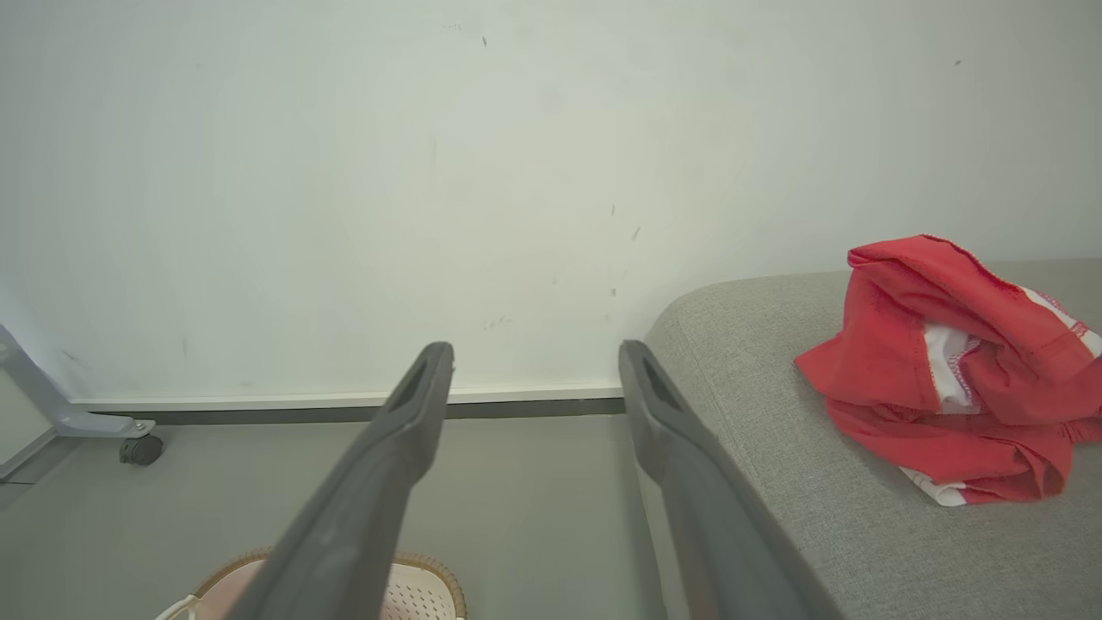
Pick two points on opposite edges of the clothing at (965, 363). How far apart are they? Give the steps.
Physical size ≈ 11.5 cm
Endpoints: (905, 471), (1011, 283)
Size in pixels = sqrt((1011 - 905)^2 + (471 - 283)^2) = 216 px
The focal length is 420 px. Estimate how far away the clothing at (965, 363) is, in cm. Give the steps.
Depth = focal length * physical size / size in pixels = 420 * 11.5 / 216 = 22.4 cm
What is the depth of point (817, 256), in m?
0.58
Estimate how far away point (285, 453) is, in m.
0.77
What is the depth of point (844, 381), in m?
0.26
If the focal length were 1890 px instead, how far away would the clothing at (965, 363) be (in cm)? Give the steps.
Depth = focal length * physical size / size in pixels = 1890 * 11.5 / 216 = 100.6 cm
